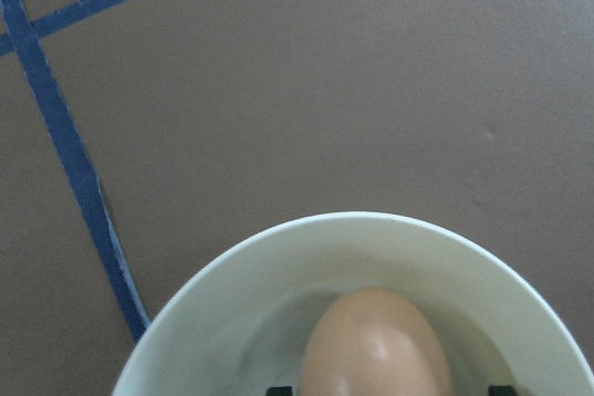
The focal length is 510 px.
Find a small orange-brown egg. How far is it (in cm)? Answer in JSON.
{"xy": [375, 346], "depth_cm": 14.5}
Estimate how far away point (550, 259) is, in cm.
18.4
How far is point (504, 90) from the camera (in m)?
0.209
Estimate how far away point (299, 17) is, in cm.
22.0
